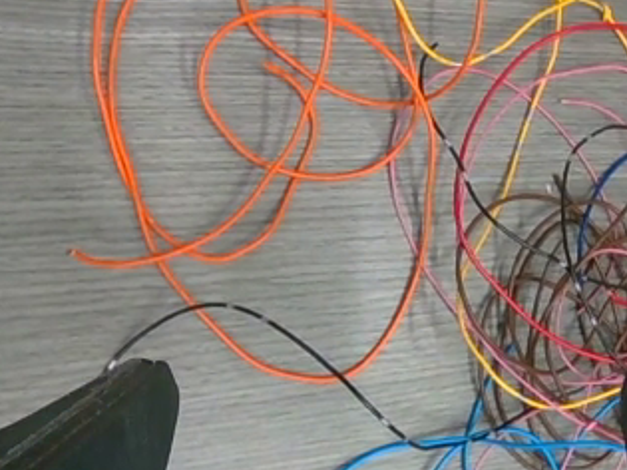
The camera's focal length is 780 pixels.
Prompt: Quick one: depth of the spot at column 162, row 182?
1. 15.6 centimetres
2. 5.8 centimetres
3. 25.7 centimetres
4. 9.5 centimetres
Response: 3

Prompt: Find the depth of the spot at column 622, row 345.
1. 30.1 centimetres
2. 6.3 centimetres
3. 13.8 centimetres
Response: 1

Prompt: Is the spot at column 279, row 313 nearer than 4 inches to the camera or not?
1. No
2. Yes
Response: 1

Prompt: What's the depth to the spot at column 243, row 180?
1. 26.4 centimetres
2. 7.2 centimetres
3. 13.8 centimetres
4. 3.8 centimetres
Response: 1

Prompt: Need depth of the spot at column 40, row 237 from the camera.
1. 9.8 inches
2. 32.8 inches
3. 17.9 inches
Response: 1

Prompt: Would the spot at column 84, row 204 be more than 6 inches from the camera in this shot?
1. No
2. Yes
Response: 2

